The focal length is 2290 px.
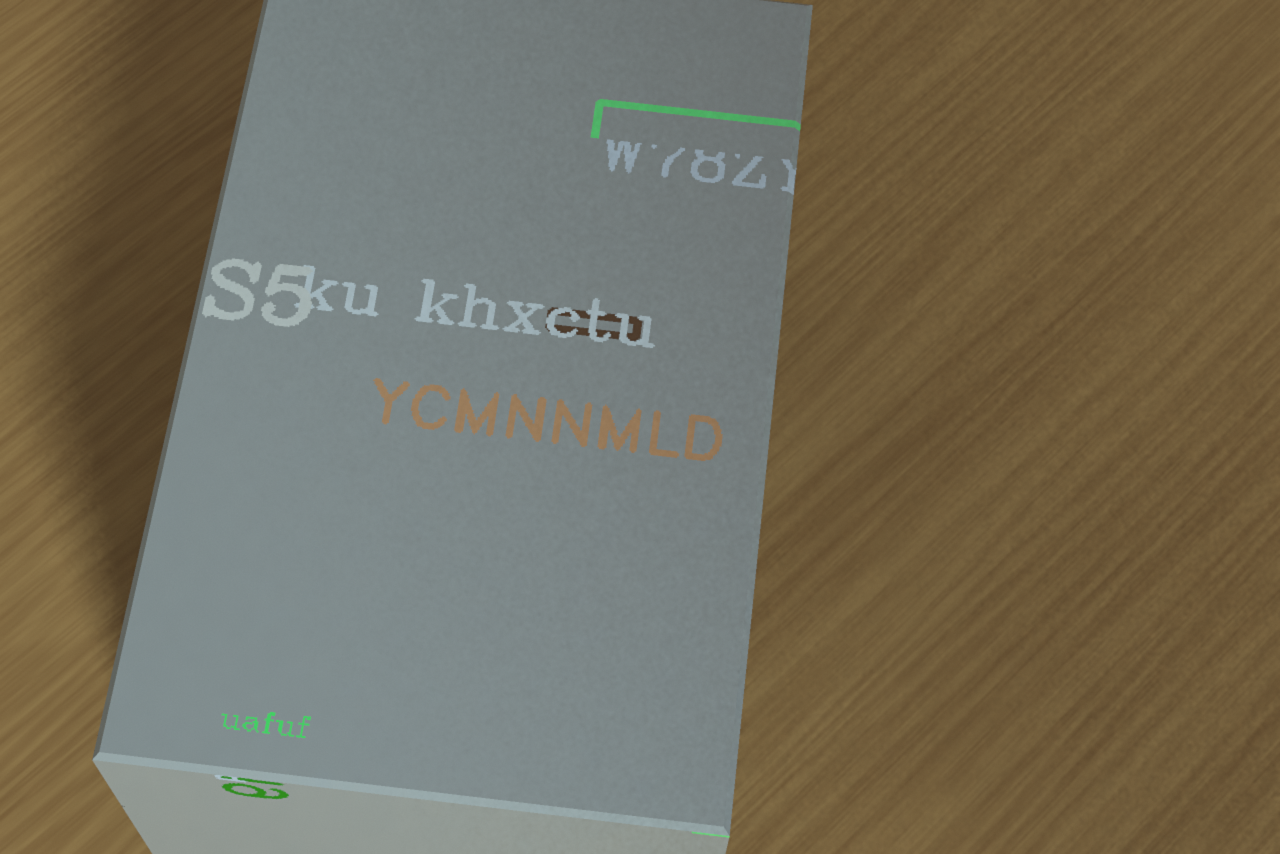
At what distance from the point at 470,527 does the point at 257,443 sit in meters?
0.03

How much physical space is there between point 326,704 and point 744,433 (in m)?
0.06

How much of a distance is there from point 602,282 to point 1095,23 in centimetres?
13.7

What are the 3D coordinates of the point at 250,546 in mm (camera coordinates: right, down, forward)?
(-47, 14, 276)

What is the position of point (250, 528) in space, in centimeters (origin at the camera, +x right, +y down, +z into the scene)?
(-4.7, 1.2, 27.7)

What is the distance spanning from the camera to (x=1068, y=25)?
0.39 m

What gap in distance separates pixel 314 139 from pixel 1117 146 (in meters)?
0.15

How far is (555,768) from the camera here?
266 mm

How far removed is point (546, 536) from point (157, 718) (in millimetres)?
51

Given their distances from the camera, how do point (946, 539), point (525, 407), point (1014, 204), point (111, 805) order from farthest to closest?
1. point (1014, 204)
2. point (946, 539)
3. point (111, 805)
4. point (525, 407)

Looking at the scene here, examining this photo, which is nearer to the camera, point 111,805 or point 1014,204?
point 111,805

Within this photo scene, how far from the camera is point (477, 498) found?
0.28m

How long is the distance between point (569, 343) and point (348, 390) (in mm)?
28

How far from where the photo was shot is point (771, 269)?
0.29 meters

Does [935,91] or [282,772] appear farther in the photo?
[935,91]

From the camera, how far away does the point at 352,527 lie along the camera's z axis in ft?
0.91

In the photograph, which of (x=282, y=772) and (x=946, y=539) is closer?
(x=282, y=772)

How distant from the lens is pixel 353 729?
26.7 centimetres

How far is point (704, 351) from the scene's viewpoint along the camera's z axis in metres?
0.29

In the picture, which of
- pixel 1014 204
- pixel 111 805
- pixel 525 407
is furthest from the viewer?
pixel 1014 204

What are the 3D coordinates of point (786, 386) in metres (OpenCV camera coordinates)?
(0.023, -0.006, 0.360)

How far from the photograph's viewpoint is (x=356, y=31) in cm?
30.9

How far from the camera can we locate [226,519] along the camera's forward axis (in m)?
0.28
